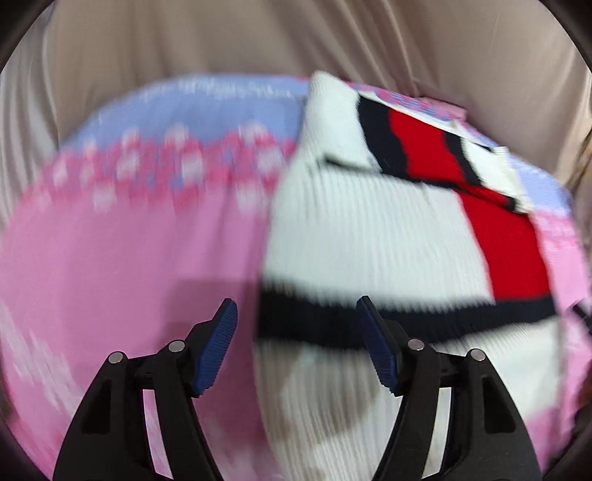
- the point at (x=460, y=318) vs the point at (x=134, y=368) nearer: The point at (x=134, y=368).
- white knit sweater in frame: Yes.
